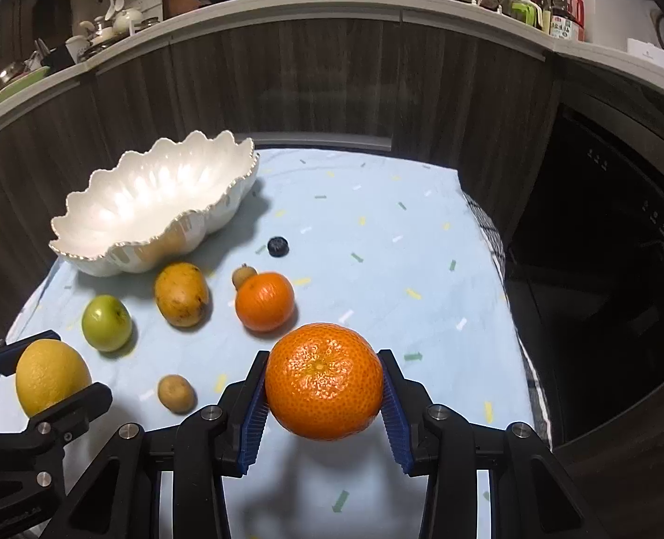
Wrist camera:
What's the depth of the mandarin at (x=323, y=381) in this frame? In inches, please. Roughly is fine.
3

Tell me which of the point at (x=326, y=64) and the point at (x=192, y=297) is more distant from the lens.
point at (x=326, y=64)

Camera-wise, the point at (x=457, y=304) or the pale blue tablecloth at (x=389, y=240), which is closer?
point at (x=457, y=304)

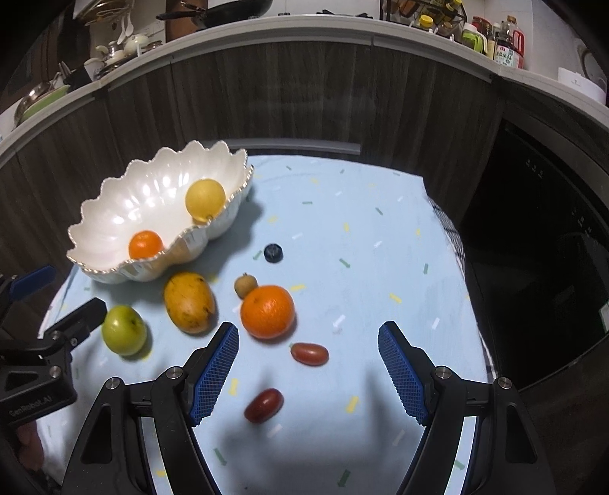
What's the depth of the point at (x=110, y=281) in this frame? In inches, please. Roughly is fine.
7

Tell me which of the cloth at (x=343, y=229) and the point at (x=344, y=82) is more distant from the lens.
point at (x=344, y=82)

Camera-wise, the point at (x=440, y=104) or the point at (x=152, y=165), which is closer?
point at (x=152, y=165)

